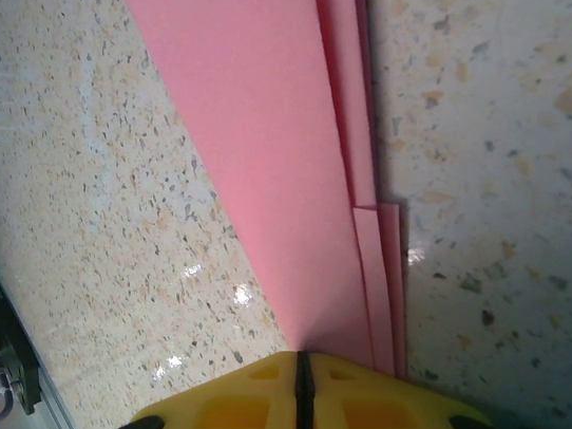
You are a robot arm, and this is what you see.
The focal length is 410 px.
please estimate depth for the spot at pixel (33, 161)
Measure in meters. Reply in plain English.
The distance from the camera to the spot at pixel (33, 161) is 0.22 m.
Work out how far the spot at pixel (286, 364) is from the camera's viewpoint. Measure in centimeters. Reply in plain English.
The spot at pixel (286, 364) appears at a camera distance of 8 cm.
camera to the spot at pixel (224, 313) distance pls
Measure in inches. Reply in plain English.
From where the picture was taken, the spot at pixel (224, 313) is about 5 in away.
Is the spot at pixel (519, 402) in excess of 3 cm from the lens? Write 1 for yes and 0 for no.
1
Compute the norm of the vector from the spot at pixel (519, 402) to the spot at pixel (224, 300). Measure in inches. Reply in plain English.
The distance of the spot at pixel (519, 402) from the spot at pixel (224, 300) is about 3 in.
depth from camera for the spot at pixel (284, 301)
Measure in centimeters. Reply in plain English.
The distance between the lens and the spot at pixel (284, 301) is 9 cm.
